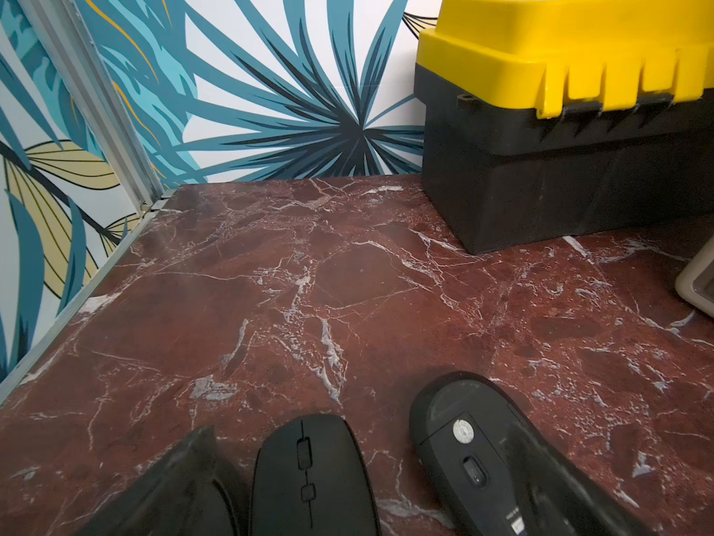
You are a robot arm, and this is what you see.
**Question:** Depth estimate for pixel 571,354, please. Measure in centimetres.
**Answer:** 21.6 centimetres

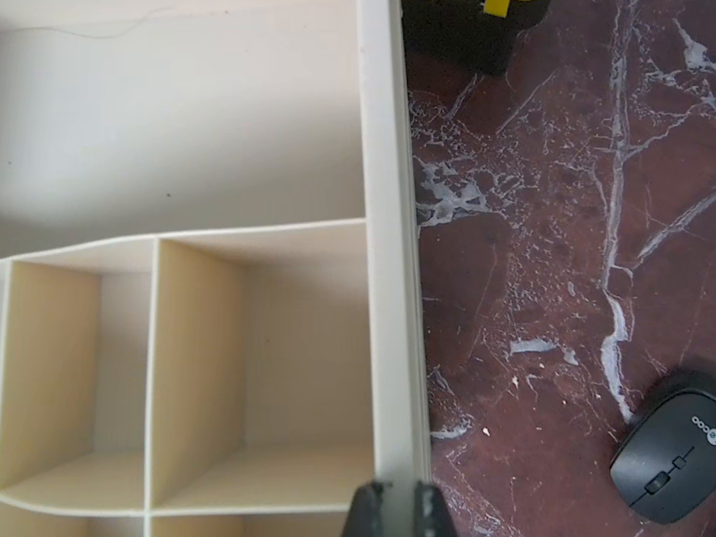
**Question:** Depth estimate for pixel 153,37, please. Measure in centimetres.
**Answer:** 17.1 centimetres

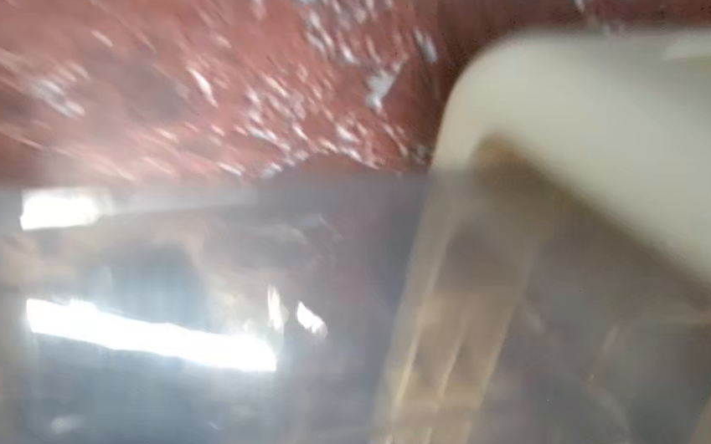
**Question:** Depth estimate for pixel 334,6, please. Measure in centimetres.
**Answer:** 10.4 centimetres

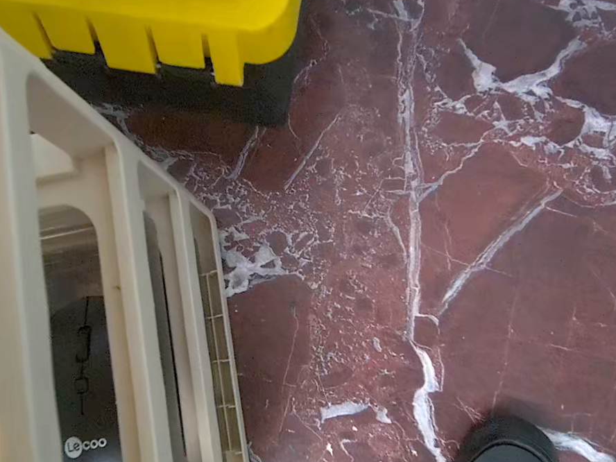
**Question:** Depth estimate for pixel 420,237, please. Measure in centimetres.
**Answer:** 34.7 centimetres

